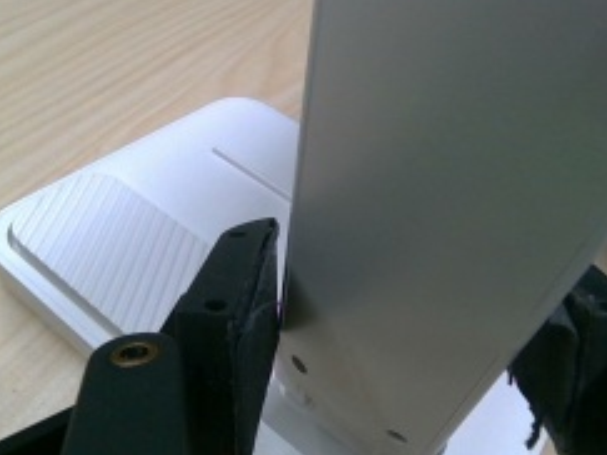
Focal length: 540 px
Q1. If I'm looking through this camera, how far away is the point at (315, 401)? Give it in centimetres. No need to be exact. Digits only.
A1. 12

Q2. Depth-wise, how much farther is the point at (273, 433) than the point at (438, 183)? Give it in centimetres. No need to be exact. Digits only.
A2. 8

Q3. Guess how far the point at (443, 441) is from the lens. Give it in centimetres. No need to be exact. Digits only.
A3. 9

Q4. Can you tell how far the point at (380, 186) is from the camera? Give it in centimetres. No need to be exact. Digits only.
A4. 7

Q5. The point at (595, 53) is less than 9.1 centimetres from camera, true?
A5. Yes.

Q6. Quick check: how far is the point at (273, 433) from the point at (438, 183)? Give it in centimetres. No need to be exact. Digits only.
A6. 10

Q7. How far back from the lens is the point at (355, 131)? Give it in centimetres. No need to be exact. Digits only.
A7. 7

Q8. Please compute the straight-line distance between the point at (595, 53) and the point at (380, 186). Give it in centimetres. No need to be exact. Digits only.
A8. 3

